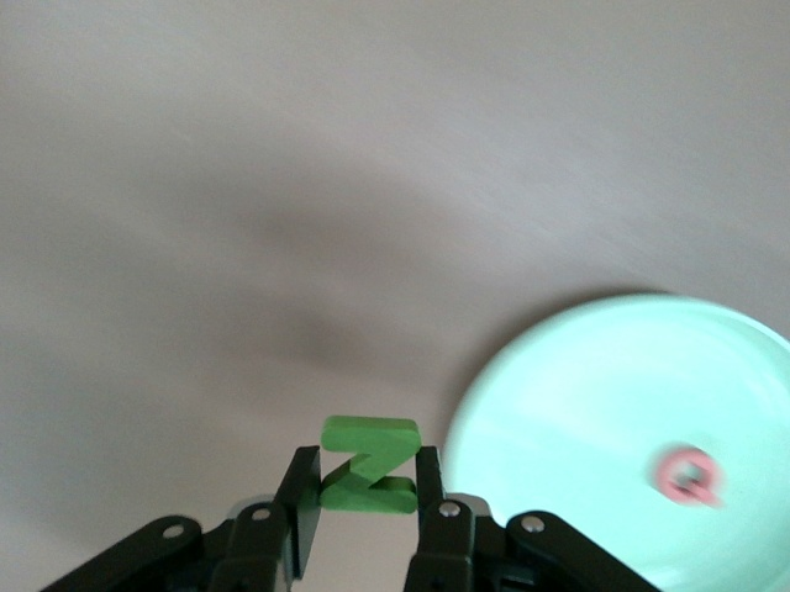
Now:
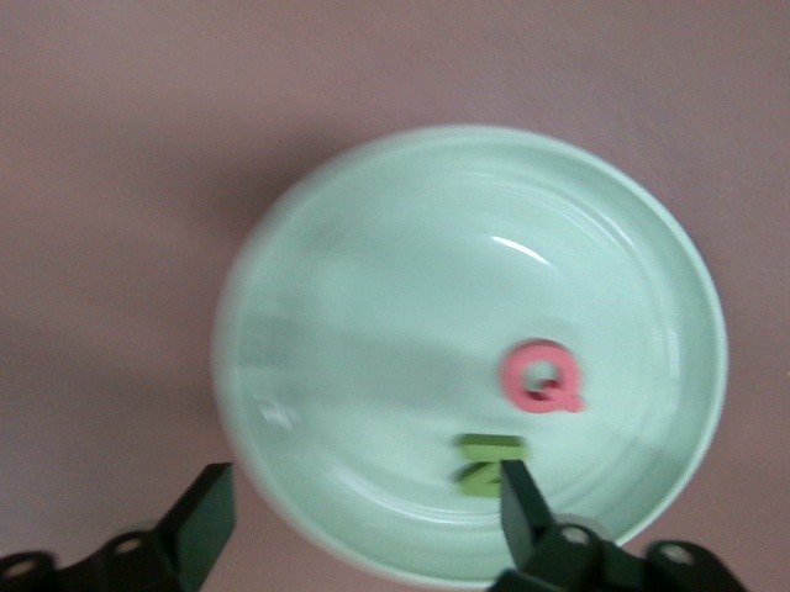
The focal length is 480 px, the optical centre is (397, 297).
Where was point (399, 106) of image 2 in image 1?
[609, 265]
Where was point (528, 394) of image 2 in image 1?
[678, 490]
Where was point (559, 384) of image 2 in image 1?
[702, 484]
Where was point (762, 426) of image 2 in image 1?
out of view
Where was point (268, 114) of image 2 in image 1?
[507, 258]
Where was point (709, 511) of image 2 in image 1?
out of view
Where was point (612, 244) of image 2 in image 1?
[759, 384]
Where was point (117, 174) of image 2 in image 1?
[373, 287]
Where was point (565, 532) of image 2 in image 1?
on the gripper
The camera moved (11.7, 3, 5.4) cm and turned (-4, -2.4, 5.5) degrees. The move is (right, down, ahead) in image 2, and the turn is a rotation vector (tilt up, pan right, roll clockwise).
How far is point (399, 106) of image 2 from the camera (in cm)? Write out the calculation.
In image 1: (609, 265)
Lens distortion: small
Corrected for the turn = (609, 265) rotated by (4, 2.4, -5.5) degrees = (630, 208)
Parallax in x = 630 - 399 = 231 px
Pixels from centre = 630 - 397 = 233 px
Depth = (focal length × move right - pixels from centre × move ahead) / parallax = (480 × 11.7 - 233 × 5.4) / 231 = (5616 - 1258.2) / 231 = 4357.8 / 231 = 18.9 cm
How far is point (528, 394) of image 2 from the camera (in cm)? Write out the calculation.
In image 1: (678, 490)
Lens distortion: small
Corrected for the turn = (678, 490) rotated by (4, 2.4, -5.5) degrees = (714, 428)
Parallax in x = 714 - 528 = 186 px
Pixels from centre = 714 - 397 = 317 px
Depth = (focal length × move right - pixels from centre × move ahead) / parallax = (480 × 11.7 - 317 × 5.4) / 186 = (5616 - 1711.8) / 186 = 3904.2 / 186 = 21.0 cm
